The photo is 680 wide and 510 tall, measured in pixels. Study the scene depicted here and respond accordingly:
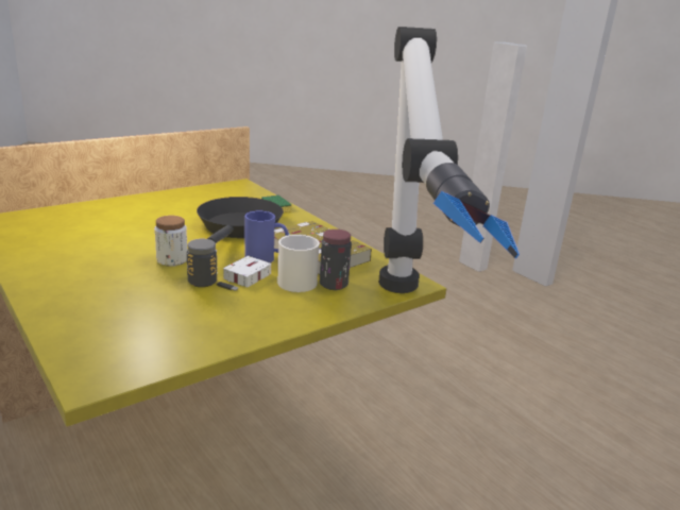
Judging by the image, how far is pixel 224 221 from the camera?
5.613 feet

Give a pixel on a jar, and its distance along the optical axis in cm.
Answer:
(202, 262), 131.5 cm

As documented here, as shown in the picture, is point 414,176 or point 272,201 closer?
point 414,176

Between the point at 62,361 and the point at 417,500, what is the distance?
42.96 inches

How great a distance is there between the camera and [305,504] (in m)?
1.678

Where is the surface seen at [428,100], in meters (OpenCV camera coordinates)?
(0.160, -0.280, 1.092)

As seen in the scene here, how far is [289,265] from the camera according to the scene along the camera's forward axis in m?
1.332

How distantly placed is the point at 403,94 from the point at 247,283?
53.9cm

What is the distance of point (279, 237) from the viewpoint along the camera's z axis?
1550 mm

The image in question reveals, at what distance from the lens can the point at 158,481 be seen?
171.8 centimetres

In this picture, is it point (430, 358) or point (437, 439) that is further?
point (430, 358)

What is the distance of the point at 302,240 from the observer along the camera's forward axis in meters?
1.398

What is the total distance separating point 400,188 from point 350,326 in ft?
1.063

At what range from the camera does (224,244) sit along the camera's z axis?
5.151 ft

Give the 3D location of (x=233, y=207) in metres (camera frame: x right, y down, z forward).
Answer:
(-0.315, -0.139, 1.781)

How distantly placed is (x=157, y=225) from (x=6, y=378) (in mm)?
875

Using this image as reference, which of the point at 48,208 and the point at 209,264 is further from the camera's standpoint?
the point at 48,208

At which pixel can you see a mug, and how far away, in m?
(261,235), 1.441 m

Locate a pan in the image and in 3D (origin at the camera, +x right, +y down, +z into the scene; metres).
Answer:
(233,215), at (-0.312, -0.116, 1.762)

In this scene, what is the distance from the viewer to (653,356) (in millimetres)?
2513
